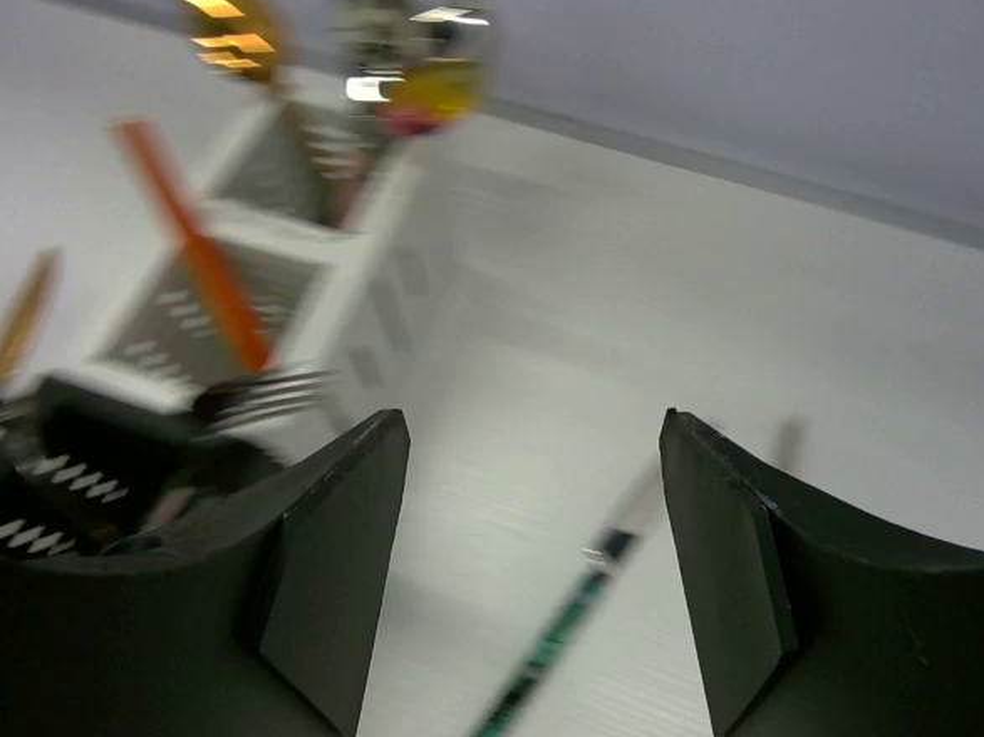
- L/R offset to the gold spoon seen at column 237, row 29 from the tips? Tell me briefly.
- 152 mm left, roughly.
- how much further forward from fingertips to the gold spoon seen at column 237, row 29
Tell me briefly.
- Close to 254 mm.
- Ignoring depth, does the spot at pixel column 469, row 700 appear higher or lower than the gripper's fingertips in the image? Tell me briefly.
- In the image, the spot at pixel column 469, row 700 appears lower than the gripper's fingertips.
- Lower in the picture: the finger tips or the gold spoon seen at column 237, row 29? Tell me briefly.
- In the picture, the finger tips appear lower than the gold spoon seen at column 237, row 29.
